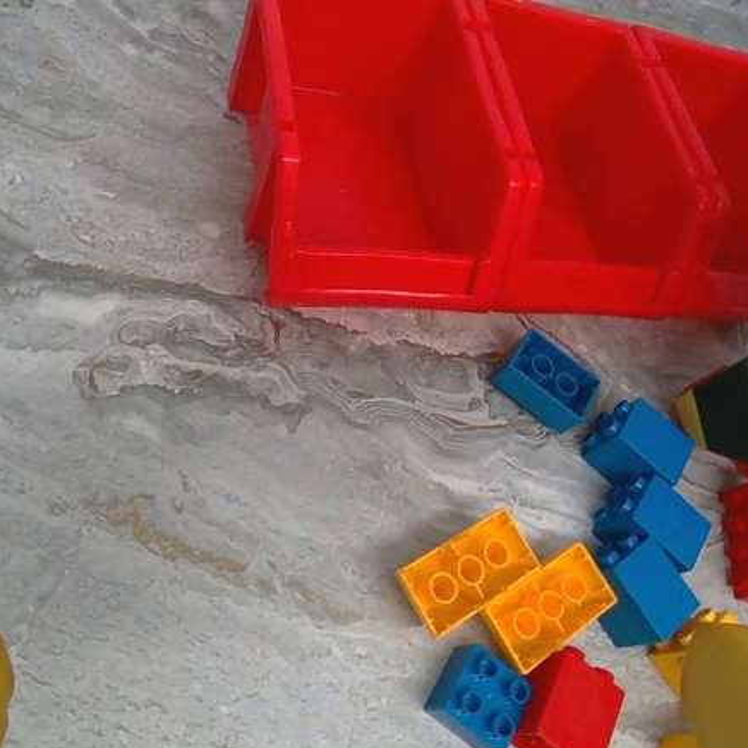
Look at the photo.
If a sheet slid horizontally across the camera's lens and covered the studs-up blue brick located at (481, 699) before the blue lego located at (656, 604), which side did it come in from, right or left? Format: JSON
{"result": "left"}
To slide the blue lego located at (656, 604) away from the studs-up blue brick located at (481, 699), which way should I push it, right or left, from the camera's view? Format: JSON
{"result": "right"}
